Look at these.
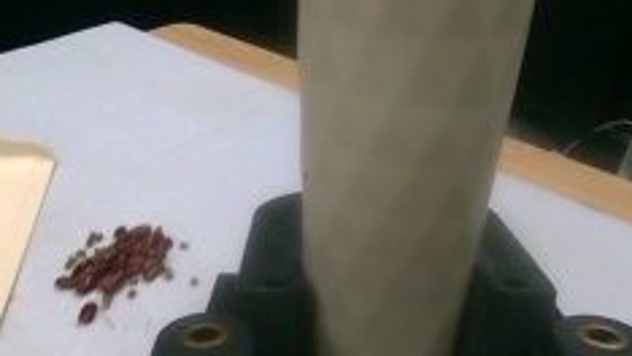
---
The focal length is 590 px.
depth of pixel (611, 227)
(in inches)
15.7 inches

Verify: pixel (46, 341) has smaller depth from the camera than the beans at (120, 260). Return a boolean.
true

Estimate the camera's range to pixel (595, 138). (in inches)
69.0 inches

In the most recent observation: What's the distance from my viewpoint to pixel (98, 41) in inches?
25.2 inches

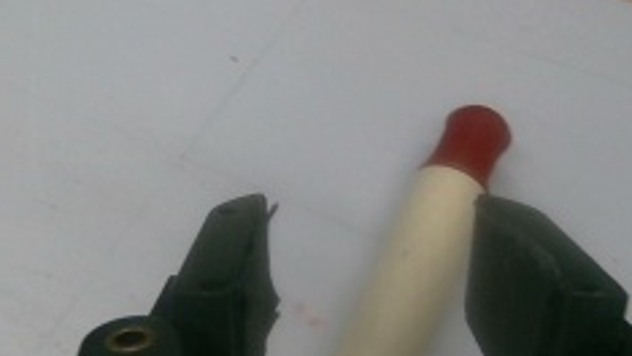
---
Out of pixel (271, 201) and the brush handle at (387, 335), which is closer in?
the brush handle at (387, 335)

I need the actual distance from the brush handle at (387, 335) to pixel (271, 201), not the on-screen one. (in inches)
2.6 inches

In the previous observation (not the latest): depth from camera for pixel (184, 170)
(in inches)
17.1 inches

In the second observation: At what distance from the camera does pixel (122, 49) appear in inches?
9.2 inches

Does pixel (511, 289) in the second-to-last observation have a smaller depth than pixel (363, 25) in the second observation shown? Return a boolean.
true

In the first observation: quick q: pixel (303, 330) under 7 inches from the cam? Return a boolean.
true

